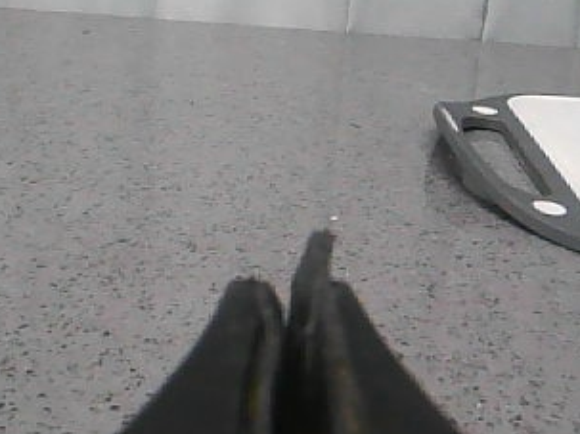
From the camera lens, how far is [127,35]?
2.349ft

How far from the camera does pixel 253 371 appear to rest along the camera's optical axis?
99 millimetres

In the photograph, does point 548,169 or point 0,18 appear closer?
point 548,169

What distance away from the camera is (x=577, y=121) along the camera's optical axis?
565mm

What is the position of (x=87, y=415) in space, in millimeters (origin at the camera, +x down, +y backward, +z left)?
(58, -281, 59)

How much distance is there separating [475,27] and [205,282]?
1.622 ft

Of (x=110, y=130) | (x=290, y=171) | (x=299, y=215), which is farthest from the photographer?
(x=110, y=130)

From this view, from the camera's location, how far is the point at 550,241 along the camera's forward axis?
41.6cm

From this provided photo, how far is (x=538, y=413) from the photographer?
29.7 cm

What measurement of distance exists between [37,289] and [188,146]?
16.8 cm

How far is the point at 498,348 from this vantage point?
1.082 ft

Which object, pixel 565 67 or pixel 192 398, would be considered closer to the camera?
pixel 192 398

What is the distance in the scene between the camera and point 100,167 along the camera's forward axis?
461 mm

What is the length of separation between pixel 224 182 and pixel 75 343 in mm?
155

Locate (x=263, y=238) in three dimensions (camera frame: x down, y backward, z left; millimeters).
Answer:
(9, -399, 11)

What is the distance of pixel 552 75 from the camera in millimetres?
689

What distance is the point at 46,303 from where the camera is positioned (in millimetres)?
338

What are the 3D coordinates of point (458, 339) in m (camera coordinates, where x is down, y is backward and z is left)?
(0.043, -0.335, -0.059)

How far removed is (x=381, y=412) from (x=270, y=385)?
0.064ft

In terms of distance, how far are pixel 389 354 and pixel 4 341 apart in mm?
237

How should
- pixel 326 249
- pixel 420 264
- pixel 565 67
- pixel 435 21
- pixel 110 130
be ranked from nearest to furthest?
pixel 326 249, pixel 420 264, pixel 110 130, pixel 565 67, pixel 435 21

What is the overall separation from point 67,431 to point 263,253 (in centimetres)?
13.1

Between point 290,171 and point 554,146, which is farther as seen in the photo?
point 554,146
